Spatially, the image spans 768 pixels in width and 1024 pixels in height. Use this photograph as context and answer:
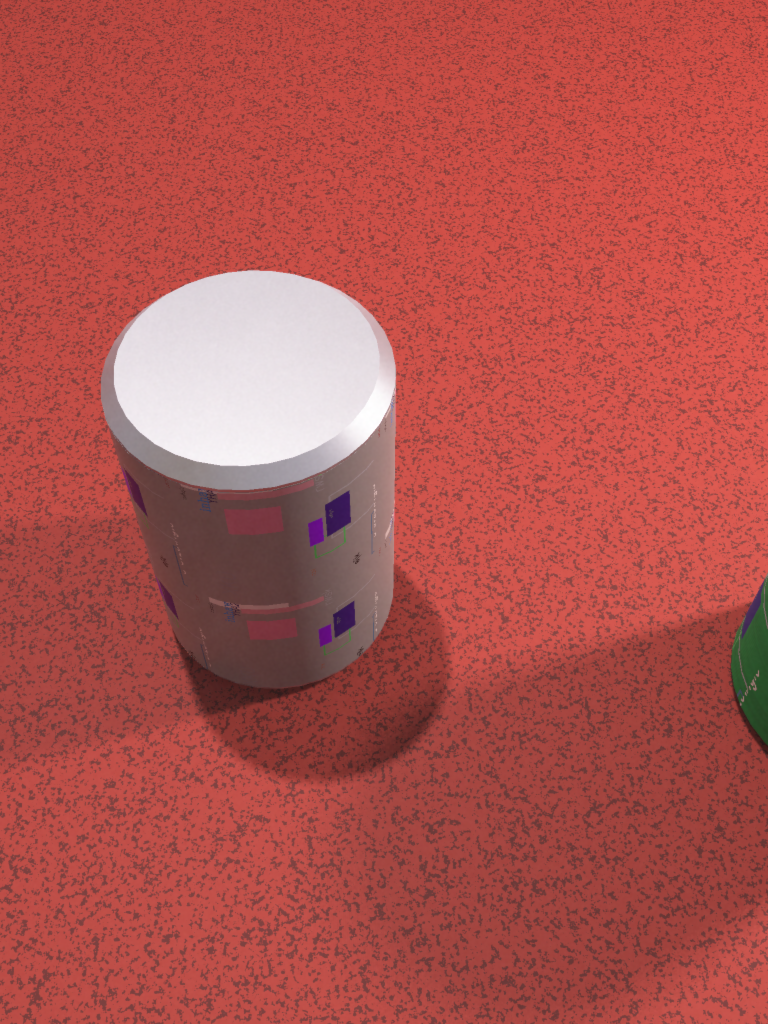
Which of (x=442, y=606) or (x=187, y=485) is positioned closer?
(x=187, y=485)

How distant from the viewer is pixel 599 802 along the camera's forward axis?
324 mm

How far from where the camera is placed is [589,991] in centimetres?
29.3

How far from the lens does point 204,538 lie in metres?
0.276

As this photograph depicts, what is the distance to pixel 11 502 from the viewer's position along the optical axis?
0.387 m

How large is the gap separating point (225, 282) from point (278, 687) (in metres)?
0.124

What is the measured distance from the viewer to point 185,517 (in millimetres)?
272

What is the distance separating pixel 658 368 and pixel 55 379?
9.03 inches

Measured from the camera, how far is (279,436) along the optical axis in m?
0.262

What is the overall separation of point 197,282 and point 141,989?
0.188m

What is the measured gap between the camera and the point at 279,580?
29.1 cm

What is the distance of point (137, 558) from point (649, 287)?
23.1cm

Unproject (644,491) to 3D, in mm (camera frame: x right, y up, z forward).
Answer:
(91, 7, 389)

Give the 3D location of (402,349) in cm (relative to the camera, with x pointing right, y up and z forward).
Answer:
(0.7, 6.3, 42.9)

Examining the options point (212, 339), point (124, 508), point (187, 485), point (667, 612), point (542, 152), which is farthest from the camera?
point (542, 152)

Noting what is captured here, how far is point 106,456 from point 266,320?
137 mm

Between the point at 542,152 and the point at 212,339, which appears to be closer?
the point at 212,339

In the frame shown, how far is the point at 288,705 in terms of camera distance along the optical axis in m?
0.342

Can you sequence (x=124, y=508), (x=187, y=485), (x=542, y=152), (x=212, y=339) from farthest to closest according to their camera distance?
(x=542, y=152) > (x=124, y=508) > (x=212, y=339) > (x=187, y=485)

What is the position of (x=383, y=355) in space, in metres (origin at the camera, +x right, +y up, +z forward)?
(0.000, 0.039, 0.278)

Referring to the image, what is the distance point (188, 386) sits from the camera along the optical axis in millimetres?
271

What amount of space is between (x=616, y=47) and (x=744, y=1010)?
0.444m
